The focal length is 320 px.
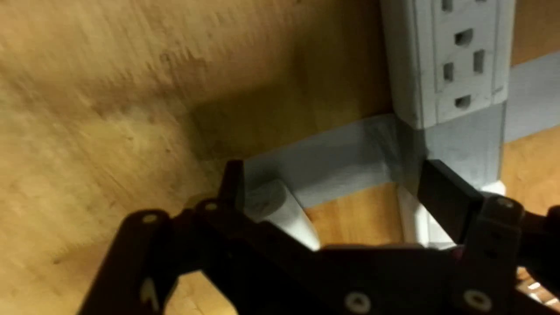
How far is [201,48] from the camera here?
0.489ft

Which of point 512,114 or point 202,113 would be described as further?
point 512,114

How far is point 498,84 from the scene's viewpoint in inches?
5.62

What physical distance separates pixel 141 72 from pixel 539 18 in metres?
0.20

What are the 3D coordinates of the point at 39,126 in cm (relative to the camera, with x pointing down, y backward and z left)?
(-1.6, -15.8, 11.9)

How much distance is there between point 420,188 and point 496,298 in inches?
3.94

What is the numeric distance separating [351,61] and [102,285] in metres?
0.14

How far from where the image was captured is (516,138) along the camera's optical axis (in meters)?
0.20

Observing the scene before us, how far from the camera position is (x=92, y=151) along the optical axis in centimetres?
16.8

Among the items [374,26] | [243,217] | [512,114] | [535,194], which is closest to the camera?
[243,217]

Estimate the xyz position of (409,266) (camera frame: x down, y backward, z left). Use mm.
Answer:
(29, -87, -35)

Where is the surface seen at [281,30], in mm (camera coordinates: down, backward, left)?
(-60, -149, 0)

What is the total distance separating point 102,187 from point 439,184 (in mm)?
174

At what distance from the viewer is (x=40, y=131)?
0.16m

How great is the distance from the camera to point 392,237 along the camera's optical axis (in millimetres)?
223

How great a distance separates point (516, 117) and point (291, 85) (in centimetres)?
13.6

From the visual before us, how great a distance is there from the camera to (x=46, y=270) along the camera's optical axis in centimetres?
20.4

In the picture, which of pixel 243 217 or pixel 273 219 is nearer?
pixel 243 217

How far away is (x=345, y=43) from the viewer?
155mm

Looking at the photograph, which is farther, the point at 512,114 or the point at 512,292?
the point at 512,114

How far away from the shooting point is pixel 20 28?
13.7 centimetres

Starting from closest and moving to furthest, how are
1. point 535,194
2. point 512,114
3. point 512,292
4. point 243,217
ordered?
point 512,292 → point 243,217 → point 512,114 → point 535,194

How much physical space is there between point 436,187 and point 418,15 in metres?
0.07
